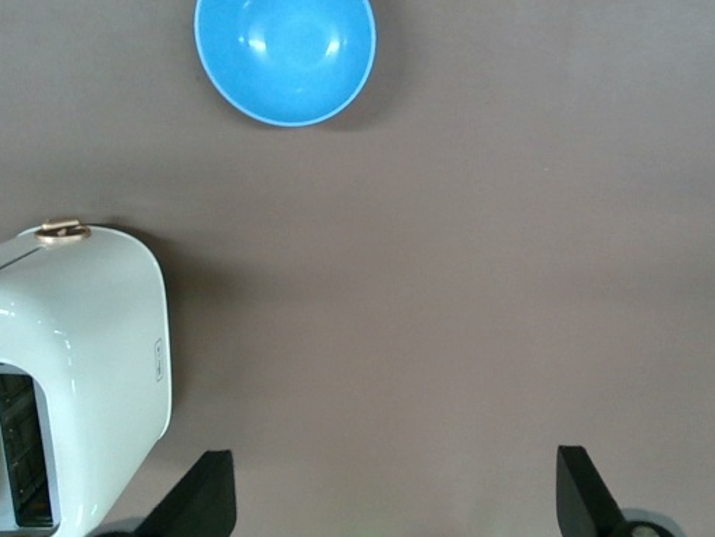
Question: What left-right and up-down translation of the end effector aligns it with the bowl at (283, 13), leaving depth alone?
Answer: Left: 11 cm, up: 23 cm

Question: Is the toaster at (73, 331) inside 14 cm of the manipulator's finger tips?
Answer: Nope

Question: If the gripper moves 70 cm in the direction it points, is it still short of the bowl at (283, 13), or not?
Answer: Nope

